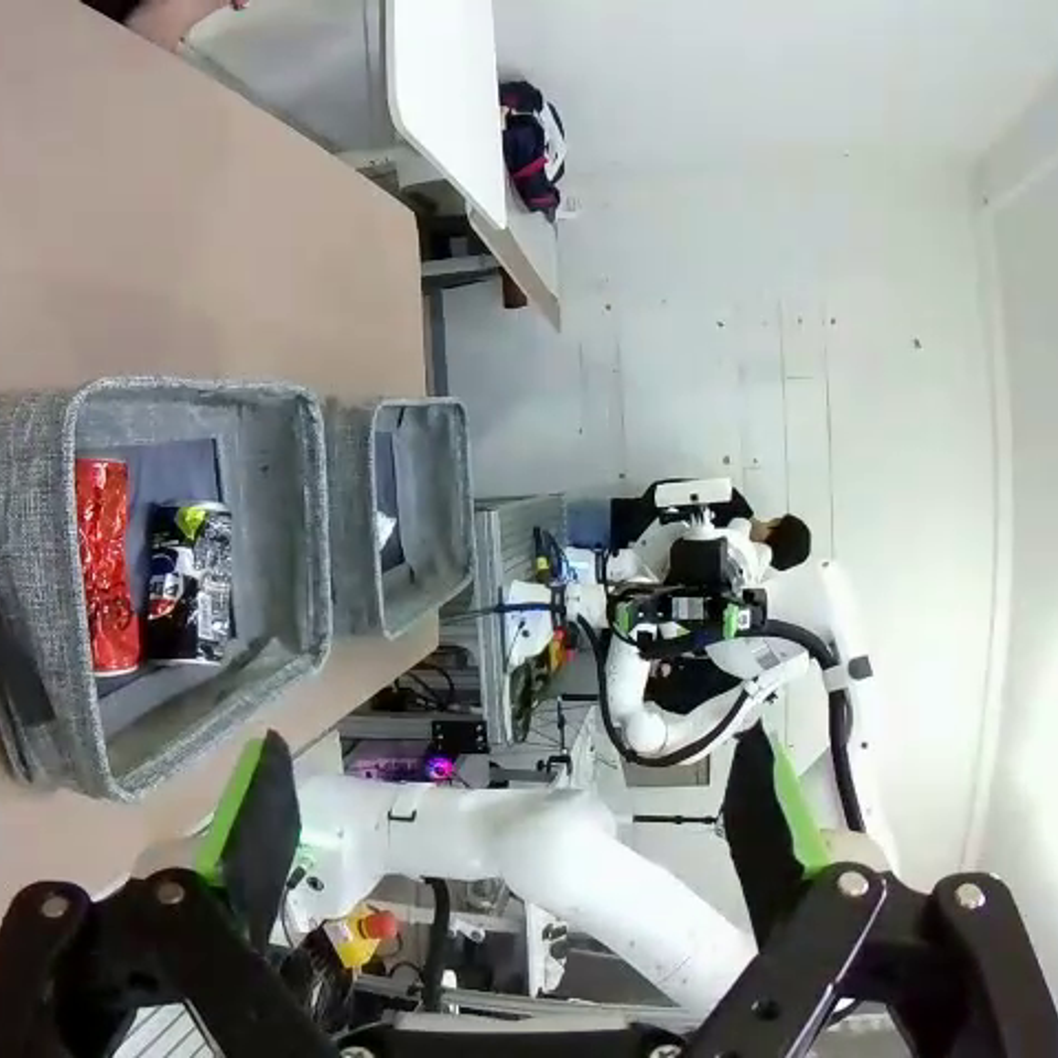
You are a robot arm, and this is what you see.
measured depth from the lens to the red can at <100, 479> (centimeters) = 42.1
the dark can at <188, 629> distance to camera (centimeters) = 50.6
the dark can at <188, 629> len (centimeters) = 10.6
